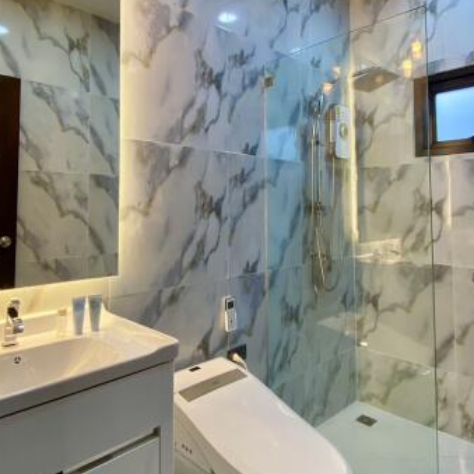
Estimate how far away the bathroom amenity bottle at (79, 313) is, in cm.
125.0
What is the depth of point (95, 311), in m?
1.277
